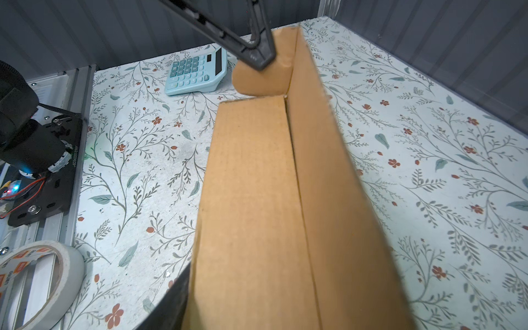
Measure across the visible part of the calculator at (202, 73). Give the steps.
Real size ~ 14.3 cm
Edge pixels: (165, 85), (226, 66)
Apparent size = sqrt((226 - 165)**2 + (85 - 66)**2) = 64 px
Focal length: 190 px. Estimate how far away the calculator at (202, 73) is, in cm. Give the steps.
Distance = focal length * real size / apparent size = 190 * 14.3 / 64 = 42.5 cm
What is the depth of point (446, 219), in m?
0.24
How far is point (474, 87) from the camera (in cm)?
38.1
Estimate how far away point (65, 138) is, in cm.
33.8
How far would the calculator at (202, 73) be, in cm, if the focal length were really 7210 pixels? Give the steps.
Distance = focal length * real size / apparent size = 7210 * 14.3 / 64 = 1611.0 cm
